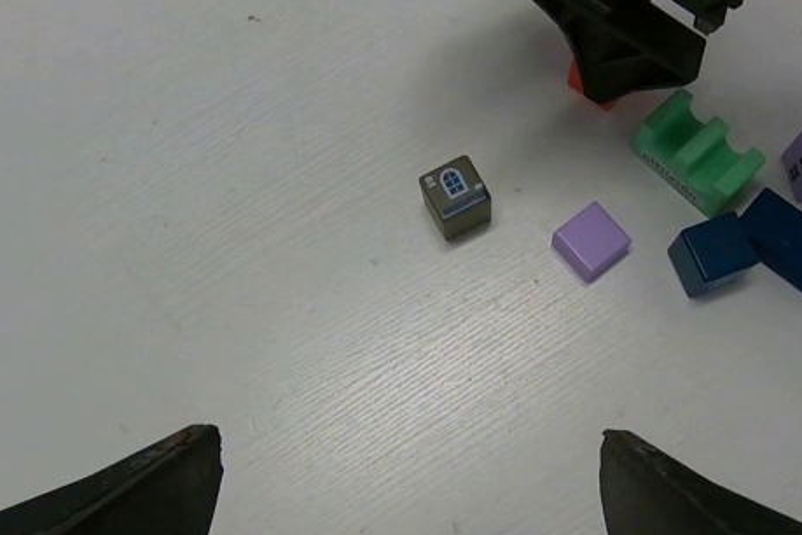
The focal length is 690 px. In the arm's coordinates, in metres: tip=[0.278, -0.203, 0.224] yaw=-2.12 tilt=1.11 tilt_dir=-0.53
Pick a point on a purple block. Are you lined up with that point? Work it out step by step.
Purple block: pixel (593, 242)
Where the gripper would land if lowered vertically: (442, 492)
Offset right in the picture ≈ 0.081 m
Offset up in the picture ≈ 0.129 m
Picture right, in the arm's axes = (cos(yaw), sin(yaw)) = (cos(-2.12), sin(-2.12)) = (-0.522, -0.853)
Picture up, in the arm's axes = (-sin(yaw), cos(yaw)) = (0.853, -0.522)
Move = offset right · picture right + offset up · picture up = 0.081 · (-0.522, -0.853) + 0.129 · (0.853, -0.522) = (0.068, -0.136) m
Target = tip + move = (0.278, -0.203) + (0.068, -0.136) = (0.346, -0.339) m
Length of the move = √(0.068² + (-0.136)²) = 0.152 m
Lined up (within 0.02 m)? 0.152 ≥ 0.02, so no
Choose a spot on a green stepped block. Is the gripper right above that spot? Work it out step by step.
Green stepped block: pixel (685, 149)
Where the gripper would land if lowered vertically: (442, 492)
Offset right in the picture ≈ 0.127 m
Offset up in the picture ≈ 0.172 m
Picture right, in the arm's axes = (cos(yaw), sin(yaw)) = (cos(-2.12), sin(-2.12)) = (-0.522, -0.853)
Picture up, in the arm's axes = (-sin(yaw), cos(yaw)) = (0.853, -0.522)
Move = offset right · picture right + offset up · picture up = 0.127 · (-0.522, -0.853) + 0.172 · (0.853, -0.522) = (0.080, -0.198) m
Target = tip + move = (0.278, -0.203) + (0.080, -0.198) = (0.358, -0.401) m
Length of the move = √(0.080² + (-0.198)²) = 0.214 m
Lined up (within 0.02 m)? 0.214 ≥ 0.02, so no
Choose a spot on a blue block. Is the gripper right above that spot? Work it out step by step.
Blue block: pixel (790, 242)
Where the gripper would land if lowered vertically: (442, 492)
Offset right in the picture ≈ 0.181 m
Offset up in the picture ≈ 0.125 m
Picture right, in the arm's axes = (cos(yaw), sin(yaw)) = (cos(-2.12), sin(-2.12)) = (-0.522, -0.853)
Picture up, in the arm's axes = (-sin(yaw), cos(yaw)) = (0.853, -0.522)
Move = offset right · picture right + offset up · picture up = 0.181 · (-0.522, -0.853) + 0.125 · (0.853, -0.522) = (0.012, -0.220) m
Target = tip + move = (0.278, -0.203) + (0.012, -0.220) = (0.290, -0.423) m
Length of the move = √(0.012² + (-0.220)²) = 0.220 m
Lined up (within 0.02 m)? 0.220 ≥ 0.02, so no
